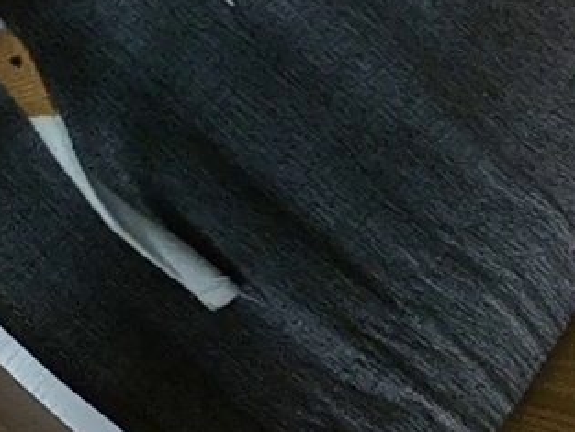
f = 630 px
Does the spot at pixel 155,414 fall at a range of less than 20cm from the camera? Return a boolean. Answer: True
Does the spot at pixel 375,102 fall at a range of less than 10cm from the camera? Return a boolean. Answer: False
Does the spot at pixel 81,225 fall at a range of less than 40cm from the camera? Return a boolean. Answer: True
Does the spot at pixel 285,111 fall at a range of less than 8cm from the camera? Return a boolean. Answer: False
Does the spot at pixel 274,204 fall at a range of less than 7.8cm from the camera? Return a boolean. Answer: False
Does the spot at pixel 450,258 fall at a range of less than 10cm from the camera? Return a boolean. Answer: False
